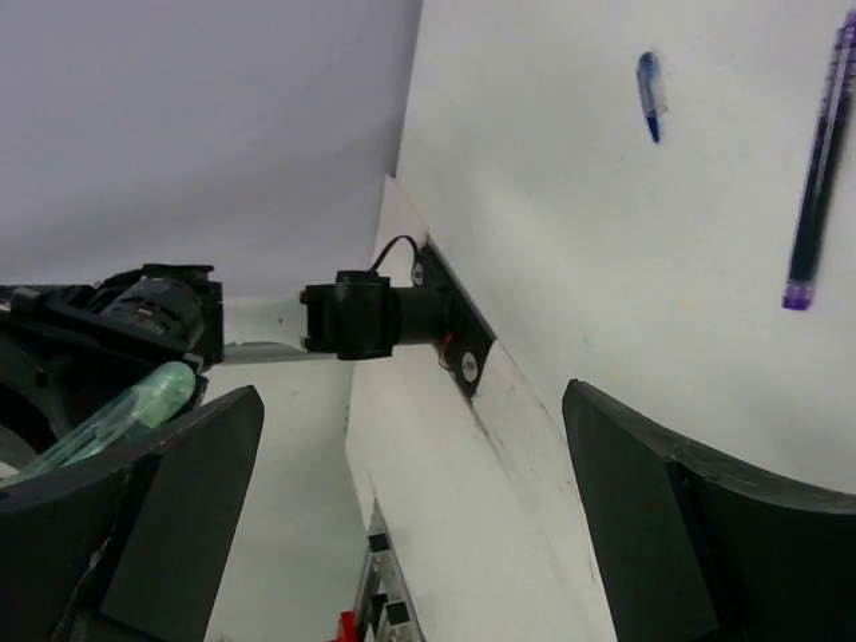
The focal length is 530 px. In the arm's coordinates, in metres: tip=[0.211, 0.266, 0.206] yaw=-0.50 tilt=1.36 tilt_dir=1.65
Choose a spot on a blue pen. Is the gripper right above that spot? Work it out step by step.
Blue pen: pixel (649, 67)
Where the gripper would land: (833, 380)
Error right in the picture ≈ -0.079 m
Error up in the picture ≈ 0.176 m
Picture right, in the arm's axes = (cos(yaw), sin(yaw)) = (cos(-0.50), sin(-0.50)) = (0.878, -0.479)
Picture up, in the arm's axes = (-sin(yaw), cos(yaw)) = (0.479, 0.878)
Move = error right * picture right + error up * picture up = -0.079 * (0.878, -0.479) + 0.176 * (0.479, 0.878) = (0.015, 0.192) m
Target = tip + move = (0.211, 0.266) + (0.015, 0.192) = (0.226, 0.458) m
Length of the move = sqrt(0.015^2 + 0.192^2) = 0.193 m
Lined up (within 0.02 m)? 0.193 >= 0.02, so no
